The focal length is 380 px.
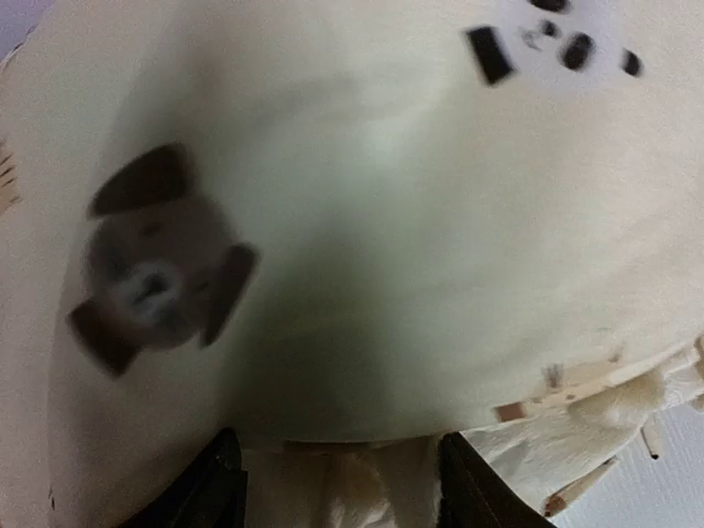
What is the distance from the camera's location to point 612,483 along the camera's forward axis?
0.562ft

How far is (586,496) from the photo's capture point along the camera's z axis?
17.3cm

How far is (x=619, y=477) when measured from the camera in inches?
6.73

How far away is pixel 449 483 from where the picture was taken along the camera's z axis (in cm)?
7.1

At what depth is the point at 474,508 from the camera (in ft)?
0.19

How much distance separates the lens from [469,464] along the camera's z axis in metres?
0.07

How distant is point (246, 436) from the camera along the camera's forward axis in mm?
102

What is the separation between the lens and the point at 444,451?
0.08 m

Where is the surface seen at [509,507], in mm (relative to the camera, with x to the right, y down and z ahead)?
(31, 46, 53)

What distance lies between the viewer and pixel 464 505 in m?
0.06
